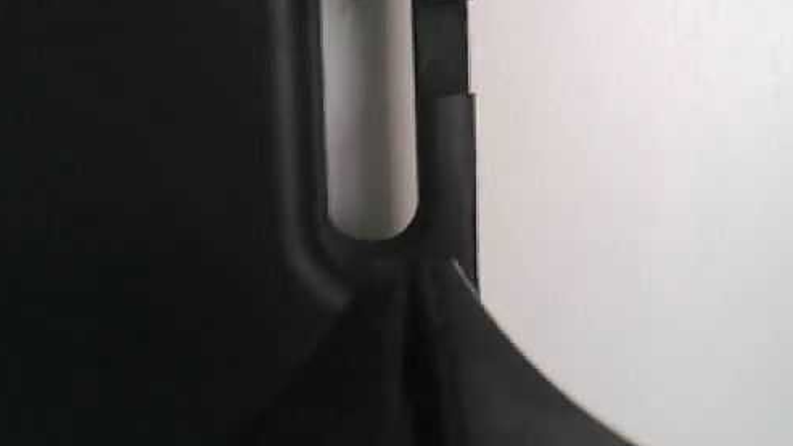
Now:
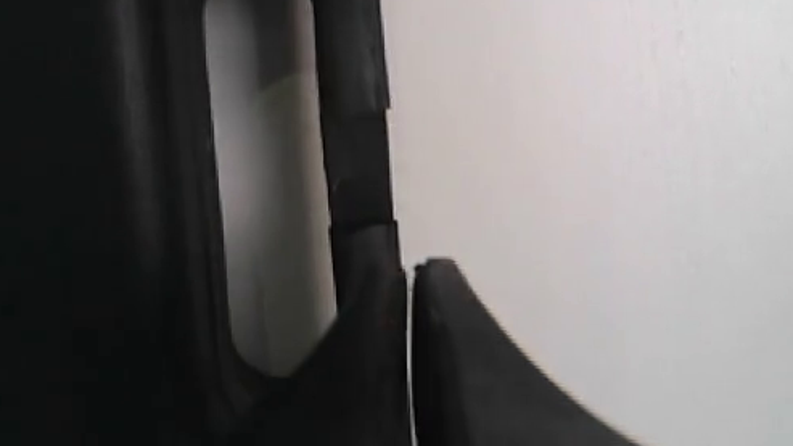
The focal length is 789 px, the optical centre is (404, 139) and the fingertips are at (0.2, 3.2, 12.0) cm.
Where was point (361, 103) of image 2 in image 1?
out of view
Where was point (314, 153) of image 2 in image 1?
[402, 51]
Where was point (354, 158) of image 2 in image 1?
[441, 41]
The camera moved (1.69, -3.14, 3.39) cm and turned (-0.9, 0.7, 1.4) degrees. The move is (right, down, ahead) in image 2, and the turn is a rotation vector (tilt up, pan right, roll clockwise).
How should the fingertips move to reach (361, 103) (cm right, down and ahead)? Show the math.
Same point in image 1: out of view, so can't triangulate
Depth by eye ≈ 15.3 cm
Right of the camera = (x - centre x) × depth / focal length = (361 - 404) × 15.3 / 789 = -0.8 cm
Down from the camera = (y - centre y) × depth / focal length = (103 - 139) × 15.3 / 789 = -0.7 cm
Offset = (right, down, depth) - fingertips = (-0.8, -0.7, 15.3) - (0.2, 3.2, 12.0) = (-1.0, -3.9, 3.3) cm
Between the fingers? no
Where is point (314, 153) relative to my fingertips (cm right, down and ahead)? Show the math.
Same point in image 1: (402, 51)
Lens distortion: small
With the camera's turn undone = (402, 51) rotated by (0.9, -0.7, -1.4) degrees = (390, 39)
Disparity in y = 39 - 153 = -114 px
Pixels from centre = 39 - 139 = -100 px
Depth = (focal length × move down - pixels from centre × move ahead) / disparity = (789 × (-3.14) - (-100) × 3.39) / (-114) = (-2477.46 - (-339)) / (-114) = -2138.46 / (-114) = 18.8 cm
Right of the camera = (x - centre x) × depth / focal length = (314 - 404) × 18.8 / 789 = -2.1 cm
Down from the camera = (y - centre y) × depth / focal length = (153 - 139) × 18.8 / 789 = 0.3 cm
Offset = (right, down, depth) - fingertips = (-2.1, 0.3, 18.8) - (0.2, 3.2, 12.0) = (-2.3, -2.9, 6.8) cm
Between the fingers? no
